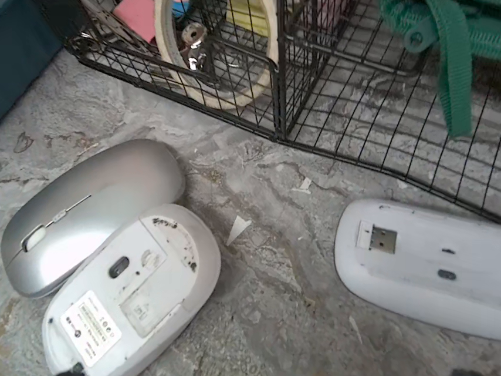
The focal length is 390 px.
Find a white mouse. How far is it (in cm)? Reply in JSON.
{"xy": [127, 302], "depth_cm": 19.6}
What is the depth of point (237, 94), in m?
0.270
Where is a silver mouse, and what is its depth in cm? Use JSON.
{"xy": [131, 178], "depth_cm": 23.8}
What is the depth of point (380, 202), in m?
0.219
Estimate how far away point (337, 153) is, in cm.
26.0
